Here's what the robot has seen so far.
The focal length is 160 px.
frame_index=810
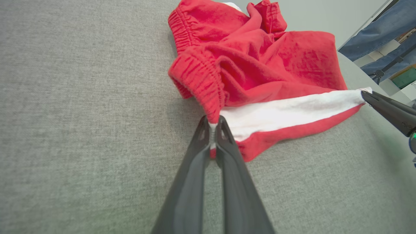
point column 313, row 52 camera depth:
206 millimeters
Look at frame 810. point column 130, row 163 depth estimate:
92 millimeters
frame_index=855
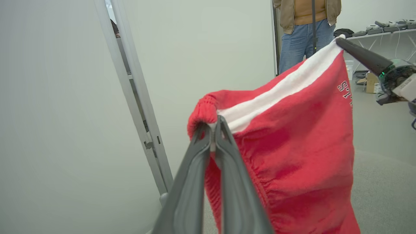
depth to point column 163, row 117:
598 millimeters
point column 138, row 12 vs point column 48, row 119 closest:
Point column 48, row 119
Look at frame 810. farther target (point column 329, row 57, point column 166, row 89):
Point column 329, row 57
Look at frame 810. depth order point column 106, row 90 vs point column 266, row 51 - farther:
Point column 266, row 51
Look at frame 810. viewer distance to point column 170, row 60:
153 millimeters
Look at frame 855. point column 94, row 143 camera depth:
474 millimeters
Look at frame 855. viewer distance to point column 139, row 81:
529 millimeters
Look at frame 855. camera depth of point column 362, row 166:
493 millimeters
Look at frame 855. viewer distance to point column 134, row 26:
503 millimeters
